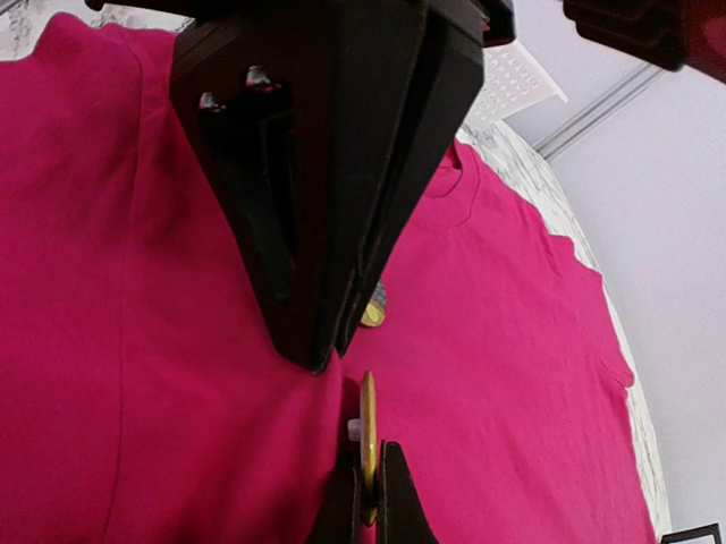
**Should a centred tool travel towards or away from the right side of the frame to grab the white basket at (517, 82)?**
Towards.

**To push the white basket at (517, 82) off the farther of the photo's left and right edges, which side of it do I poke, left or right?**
Right.

